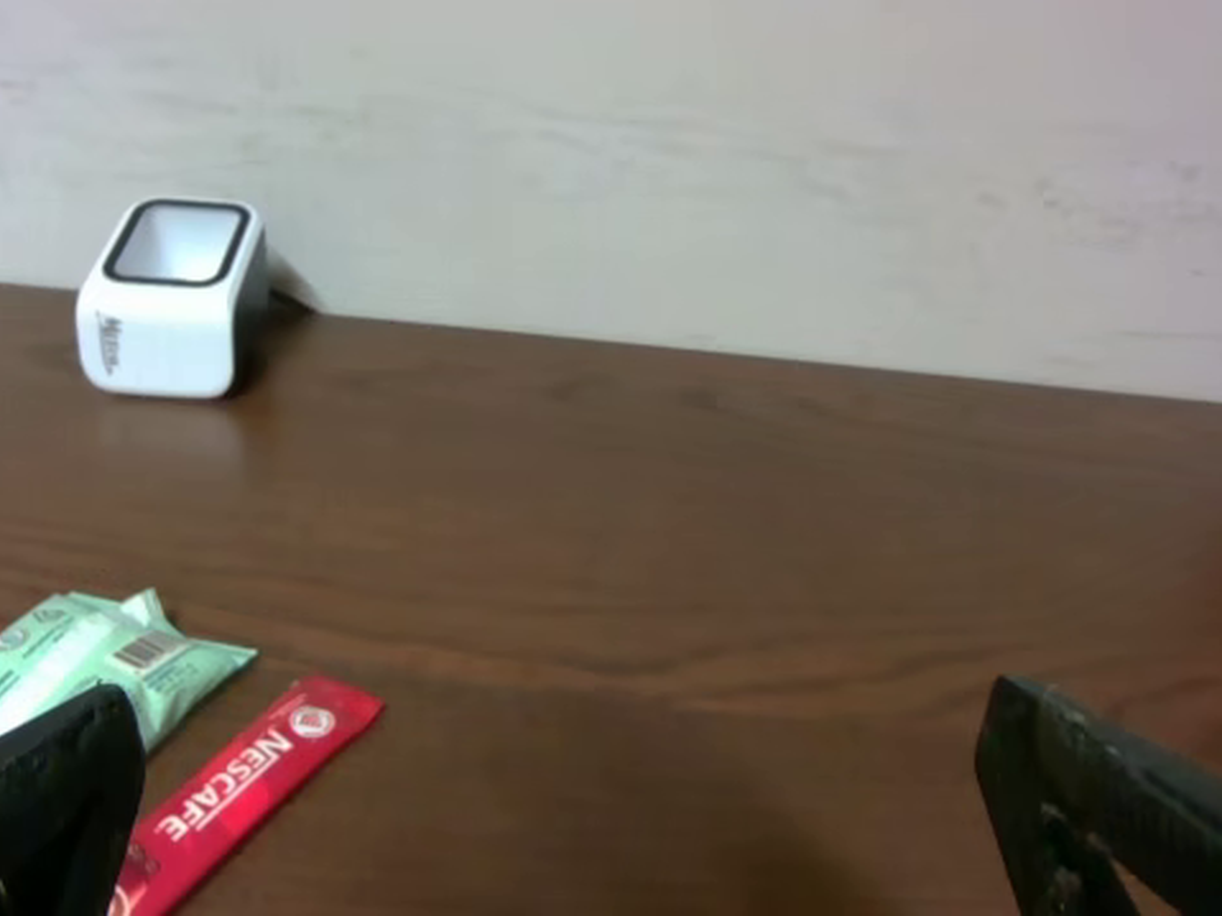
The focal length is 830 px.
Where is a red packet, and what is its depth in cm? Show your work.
Pixel: (182, 840)
Opposite edges: (205, 767), (258, 823)
Size in the image = √((258 - 205)² + (823 - 767)²) = 77 px
True size ≈ 2.5 cm
Distance = focal length · true size / size in the image = 830 · 2.5 / 77 = 26.9 cm
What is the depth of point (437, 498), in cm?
42.4
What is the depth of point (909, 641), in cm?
36.4
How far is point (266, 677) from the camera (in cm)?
31.5
